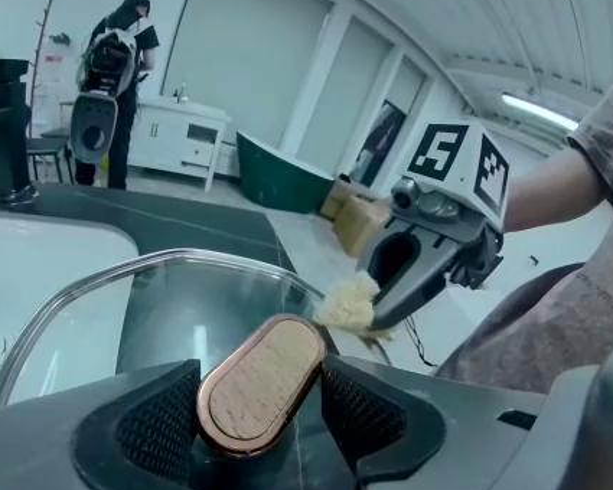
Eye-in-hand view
The surface at (276, 153) or the surface at (202, 410), which one's closer?
the surface at (202, 410)

Say whether the surface at (406, 391) sits closer to the lens than the surface at (175, 94) does. (Y/N)
Y

Which is the far one, the surface at (254, 358) or the surface at (322, 98)?
the surface at (322, 98)

Tell me how far into the scene the surface at (130, 238) sits, measured from the camera. I need it in millimetres.
192 mm

Between the surface at (130, 238) and the surface at (322, 98), what's the distance in millimetres?
3263 mm

